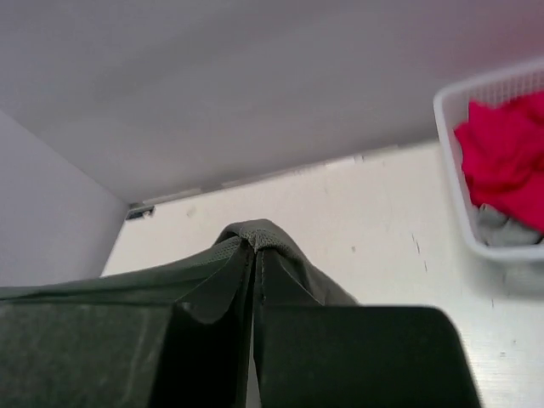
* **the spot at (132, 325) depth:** 3 cm.
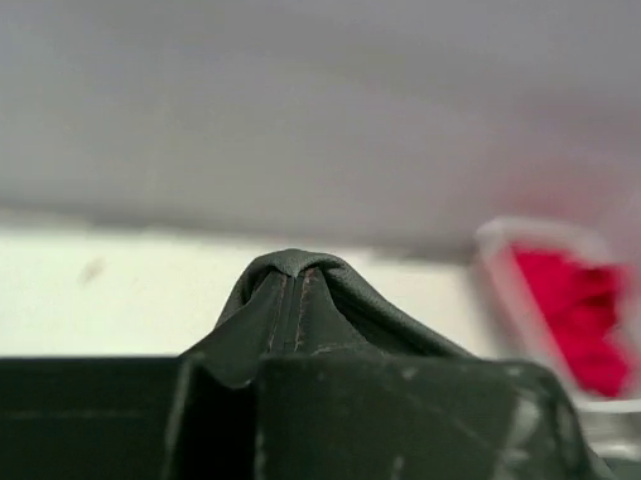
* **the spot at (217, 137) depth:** 63 cm.
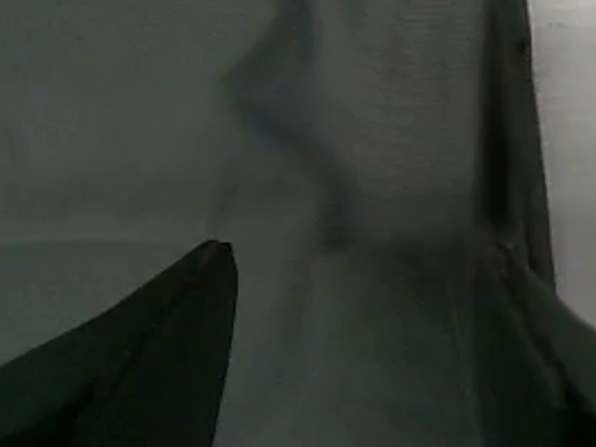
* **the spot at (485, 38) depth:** 18 cm.
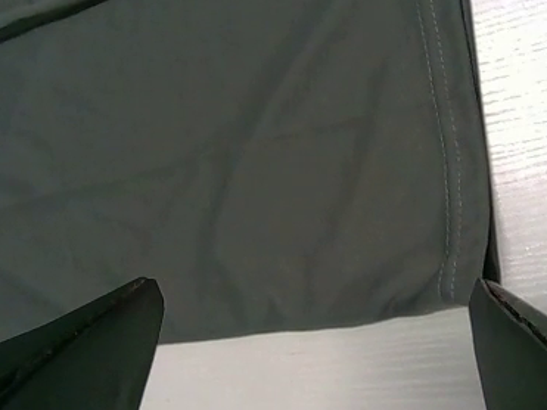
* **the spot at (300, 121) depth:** 28 cm.
